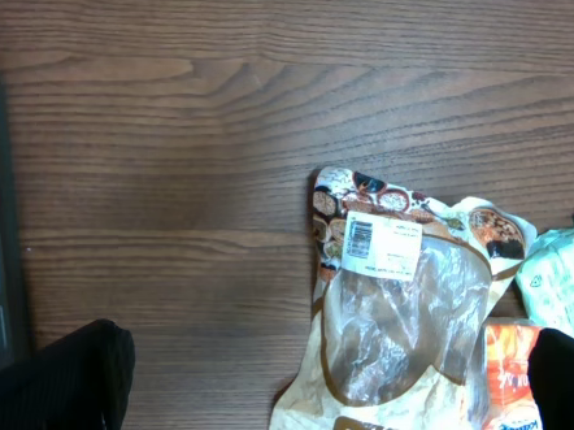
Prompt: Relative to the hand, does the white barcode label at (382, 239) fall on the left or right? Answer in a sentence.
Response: The white barcode label at (382, 239) is positioned to the gripper's right.

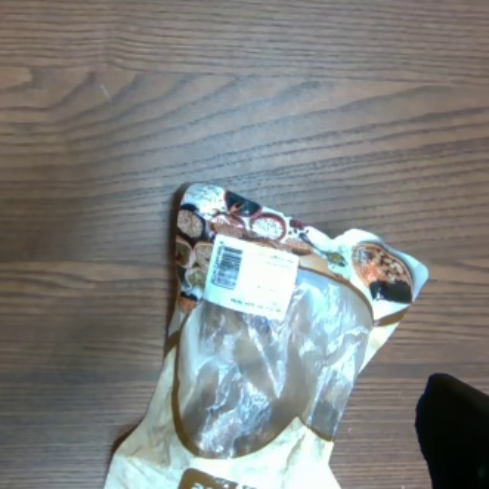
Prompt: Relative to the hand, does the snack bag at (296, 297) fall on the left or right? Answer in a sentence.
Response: The snack bag at (296, 297) is positioned to the gripper's right.

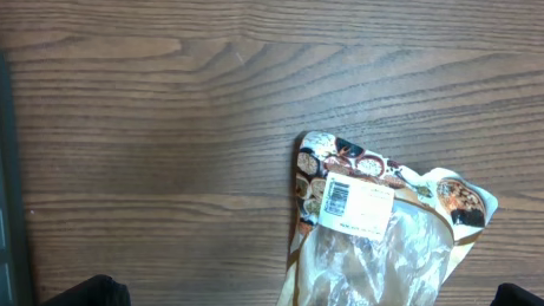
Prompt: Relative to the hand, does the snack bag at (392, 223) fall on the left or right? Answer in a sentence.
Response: The snack bag at (392, 223) is positioned to the gripper's right.

